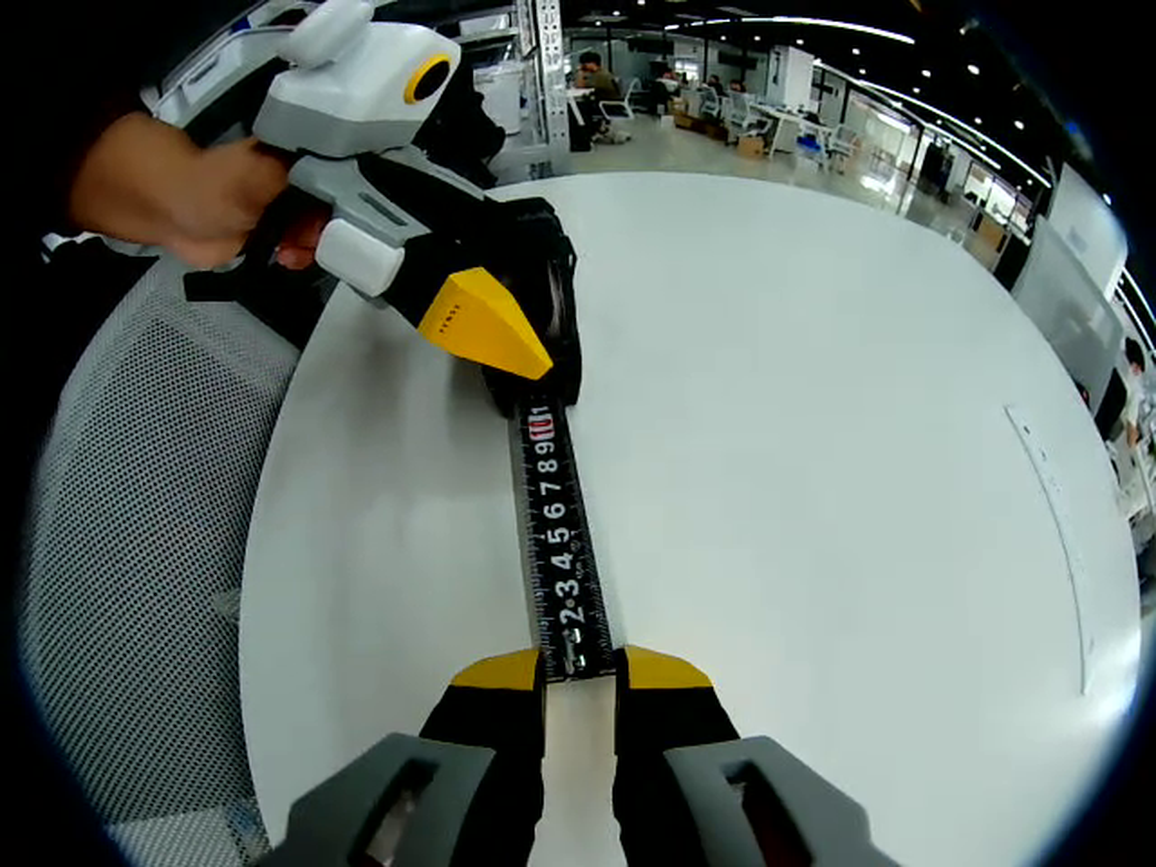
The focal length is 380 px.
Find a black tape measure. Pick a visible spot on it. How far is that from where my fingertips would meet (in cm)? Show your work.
Where the fingertips would meet: pixel (594, 632), depth ~ 12.5 cm
Black tape measure: pixel (575, 645), depth ~ 10.6 cm
Ahead = object depth - fingertip depth = 10.6 - 12.5 = -1.9 cm
Right of the fingertips ~ -0.6 cm
Down from the fingertips ~ -0.5 cm
Straight-line distance = sqrt(ahead**2 + right**2 + down**2) = sqrt((-1.9)**2 + (-0.6)**2 + (-0.5)**2) = 2.1 cm
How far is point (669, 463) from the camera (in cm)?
16.2
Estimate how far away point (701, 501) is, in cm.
15.2
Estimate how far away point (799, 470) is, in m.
0.156
